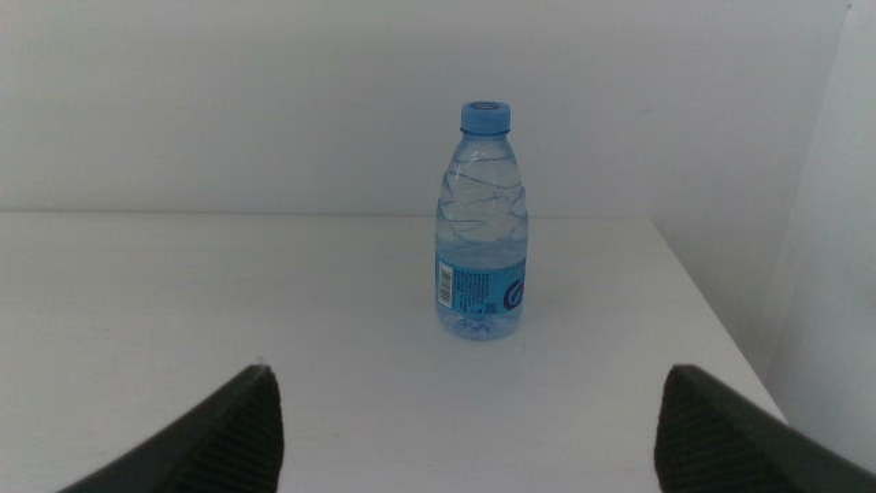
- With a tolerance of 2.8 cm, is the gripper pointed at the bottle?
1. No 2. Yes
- 1
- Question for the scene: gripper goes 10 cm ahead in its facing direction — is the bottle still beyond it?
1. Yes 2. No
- 1
